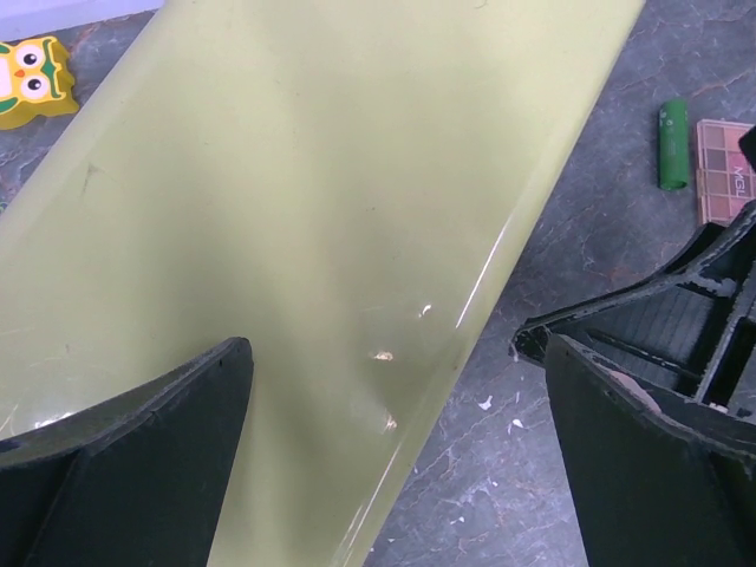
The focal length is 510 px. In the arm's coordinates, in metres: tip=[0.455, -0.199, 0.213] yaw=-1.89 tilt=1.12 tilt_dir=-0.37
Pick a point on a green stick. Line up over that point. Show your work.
Green stick: pixel (671, 144)
Where the gripper would land: (392, 353)
Offset right in the picture ~ 0.221 m
Offset up in the picture ~ 0.171 m
Picture right, in the arm's axes = (cos(yaw), sin(yaw)) = (cos(-1.89), sin(-1.89)) = (-0.314, -0.949)
Picture up, in the arm's axes = (-sin(yaw), cos(yaw)) = (0.949, -0.314)
Move = offset right * picture right + offset up * picture up = 0.221 * (-0.314, -0.949) + 0.171 * (0.949, -0.314) = (0.093, -0.263) m
Goal = tip + move = (0.455, -0.199) + (0.093, -0.263) = (0.548, -0.462) m
Length of the move = sqrt(0.093**2 + (-0.263)**2) = 0.279 m
Lined up already (within 0.02 m)? 0.279 >= 0.02, so no
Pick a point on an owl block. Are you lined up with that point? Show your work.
Owl block: pixel (13, 77)
Where the gripper would land: (392, 353)
Offset right in the picture ~ -0.240 m
Offset up in the picture ~ 0.197 m
Picture right, in the arm's axes = (cos(yaw), sin(yaw)) = (cos(-1.89), sin(-1.89)) = (-0.314, -0.949)
Picture up, in the arm's axes = (-sin(yaw), cos(yaw)) = (0.949, -0.314)
Move = offset right * picture right + offset up * picture up = -0.240 * (-0.314, -0.949) + 0.197 * (0.949, -0.314) = (0.262, 0.166) m
Goal = tip + move = (0.455, -0.199) + (0.262, 0.166) = (0.717, -0.033) m
Length of the move = sqrt(0.262**2 + 0.166**2) = 0.310 m
Lined up (within 0.02 m)? 0.310 >= 0.02, so no
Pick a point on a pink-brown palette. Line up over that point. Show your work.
Pink-brown palette: pixel (725, 171)
Where the gripper would land: (392, 353)
Offset right in the picture ~ 0.269 m
Offset up in the picture ~ 0.154 m
Picture right, in the arm's axes = (cos(yaw), sin(yaw)) = (cos(-1.89), sin(-1.89)) = (-0.314, -0.949)
Picture up, in the arm's axes = (-sin(yaw), cos(yaw)) = (0.949, -0.314)
Move = offset right * picture right + offset up * picture up = 0.269 * (-0.314, -0.949) + 0.154 * (0.949, -0.314) = (0.062, -0.304) m
Goal = tip + move = (0.455, -0.199) + (0.062, -0.304) = (0.517, -0.503) m
Length of the move = sqrt(0.062**2 + (-0.304)**2) = 0.310 m
Lined up already (within 0.02 m)? 0.310 >= 0.02, so no
